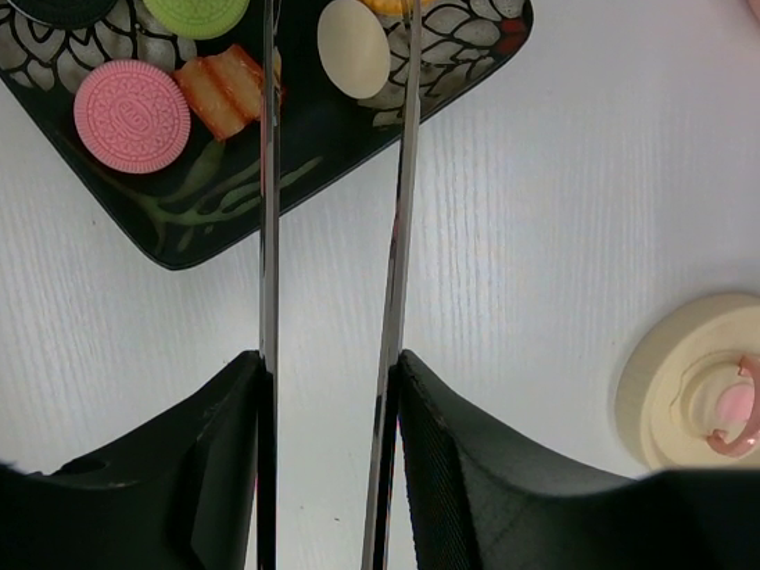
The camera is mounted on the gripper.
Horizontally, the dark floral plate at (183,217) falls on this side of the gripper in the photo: left
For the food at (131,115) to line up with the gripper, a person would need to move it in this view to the right.
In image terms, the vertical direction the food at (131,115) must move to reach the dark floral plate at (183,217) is down.
